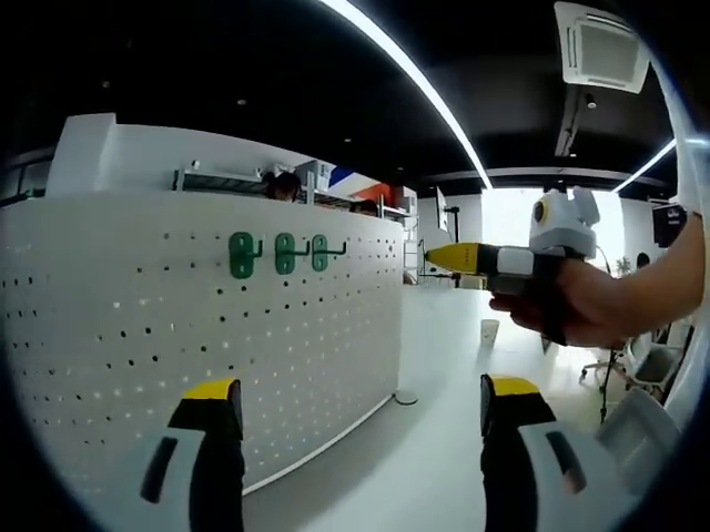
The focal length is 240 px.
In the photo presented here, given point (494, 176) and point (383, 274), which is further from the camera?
point (494, 176)

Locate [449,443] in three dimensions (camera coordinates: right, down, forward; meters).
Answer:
(0.155, 0.293, 0.296)

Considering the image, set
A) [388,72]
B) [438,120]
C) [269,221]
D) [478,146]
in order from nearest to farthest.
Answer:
1. [269,221]
2. [388,72]
3. [438,120]
4. [478,146]

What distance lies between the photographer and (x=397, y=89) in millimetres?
2046

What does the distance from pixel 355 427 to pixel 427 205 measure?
5.56 meters

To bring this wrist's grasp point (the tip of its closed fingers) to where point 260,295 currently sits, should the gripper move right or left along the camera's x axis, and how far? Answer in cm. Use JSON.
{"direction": "left", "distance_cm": 9.8}

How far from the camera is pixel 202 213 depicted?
169mm

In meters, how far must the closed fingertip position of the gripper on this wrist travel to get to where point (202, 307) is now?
0.15

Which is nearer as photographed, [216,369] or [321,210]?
[216,369]

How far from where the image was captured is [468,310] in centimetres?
115.6

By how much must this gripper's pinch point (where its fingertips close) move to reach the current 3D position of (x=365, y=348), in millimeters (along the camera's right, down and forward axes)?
(14, 78, 251)

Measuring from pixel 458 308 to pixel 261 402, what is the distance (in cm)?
119.8

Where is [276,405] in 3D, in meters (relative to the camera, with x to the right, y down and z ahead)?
(-0.099, 0.162, 0.238)

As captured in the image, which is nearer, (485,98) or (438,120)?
(485,98)

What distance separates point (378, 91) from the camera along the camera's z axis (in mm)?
2095

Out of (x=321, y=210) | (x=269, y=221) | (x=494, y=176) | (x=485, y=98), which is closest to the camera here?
(x=269, y=221)

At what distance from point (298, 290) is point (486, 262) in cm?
19.9

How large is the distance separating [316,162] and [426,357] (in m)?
2.86

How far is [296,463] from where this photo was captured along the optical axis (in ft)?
0.83

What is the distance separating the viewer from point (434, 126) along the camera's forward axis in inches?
111.67

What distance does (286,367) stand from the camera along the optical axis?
25.1 centimetres

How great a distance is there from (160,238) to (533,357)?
2.823 feet

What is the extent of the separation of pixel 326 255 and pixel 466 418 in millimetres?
401

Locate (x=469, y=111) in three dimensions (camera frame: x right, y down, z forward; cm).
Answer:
(151.6, -218.1, 238.7)

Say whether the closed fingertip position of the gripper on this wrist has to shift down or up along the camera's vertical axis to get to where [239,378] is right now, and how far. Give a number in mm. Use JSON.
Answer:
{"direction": "down", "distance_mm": 60}

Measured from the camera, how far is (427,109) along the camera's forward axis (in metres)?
2.42

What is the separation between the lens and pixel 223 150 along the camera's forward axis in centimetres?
220.3
